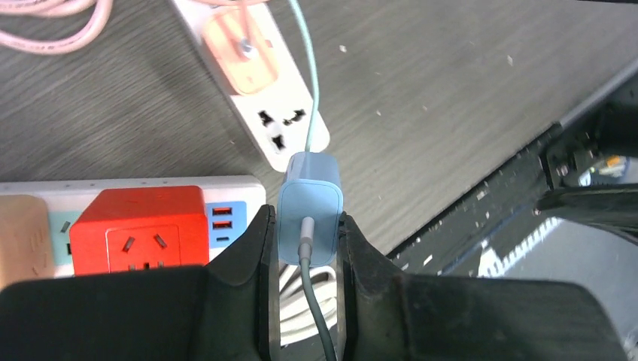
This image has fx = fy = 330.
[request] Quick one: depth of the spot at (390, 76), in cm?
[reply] Somewhere near 28.0 centimetres.
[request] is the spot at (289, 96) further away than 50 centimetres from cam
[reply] no
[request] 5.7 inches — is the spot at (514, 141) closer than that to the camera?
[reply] no
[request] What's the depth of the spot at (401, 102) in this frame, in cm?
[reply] I'd estimate 29.1 centimetres.
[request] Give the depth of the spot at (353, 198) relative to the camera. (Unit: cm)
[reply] The camera is 29.6 centimetres from the spot at (353, 198).
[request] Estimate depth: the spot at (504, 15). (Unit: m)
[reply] I'd say 0.311 metres.
